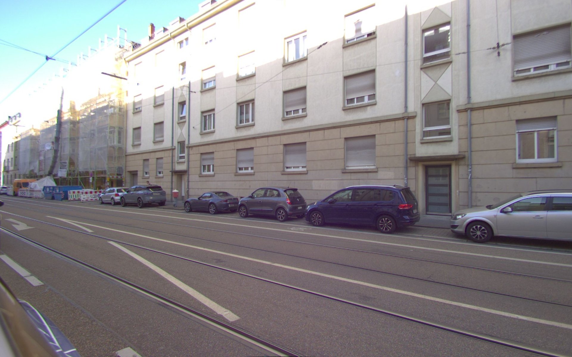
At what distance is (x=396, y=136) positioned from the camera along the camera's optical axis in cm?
1402

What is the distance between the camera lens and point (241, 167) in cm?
2067

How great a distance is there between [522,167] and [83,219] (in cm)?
1820

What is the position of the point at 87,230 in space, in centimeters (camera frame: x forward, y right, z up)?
(979, -639, -170)

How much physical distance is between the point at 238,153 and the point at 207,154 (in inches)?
136

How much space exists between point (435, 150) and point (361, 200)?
4.78 meters

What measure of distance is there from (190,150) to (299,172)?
11.1 metres

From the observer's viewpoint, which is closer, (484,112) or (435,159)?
(484,112)

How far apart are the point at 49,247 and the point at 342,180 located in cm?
1235

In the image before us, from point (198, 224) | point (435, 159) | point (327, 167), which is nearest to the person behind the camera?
point (198, 224)

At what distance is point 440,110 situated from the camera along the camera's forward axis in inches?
610

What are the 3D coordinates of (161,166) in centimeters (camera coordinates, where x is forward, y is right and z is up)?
(2726, -1100, 99)

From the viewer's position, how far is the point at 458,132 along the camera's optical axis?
12446mm

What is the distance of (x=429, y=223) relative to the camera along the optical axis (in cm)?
1179

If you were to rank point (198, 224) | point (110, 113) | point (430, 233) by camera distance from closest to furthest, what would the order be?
point (430, 233) < point (198, 224) < point (110, 113)

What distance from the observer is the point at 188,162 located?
24.2 m

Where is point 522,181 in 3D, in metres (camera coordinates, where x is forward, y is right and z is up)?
(11.12, 9.02, -0.15)

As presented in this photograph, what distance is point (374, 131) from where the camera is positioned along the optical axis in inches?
579

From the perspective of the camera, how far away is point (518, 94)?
37.0 ft

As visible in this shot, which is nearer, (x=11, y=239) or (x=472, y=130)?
(x=11, y=239)

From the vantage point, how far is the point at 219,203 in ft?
53.2

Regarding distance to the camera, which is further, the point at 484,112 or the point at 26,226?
the point at 484,112

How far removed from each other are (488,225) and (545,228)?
1231mm
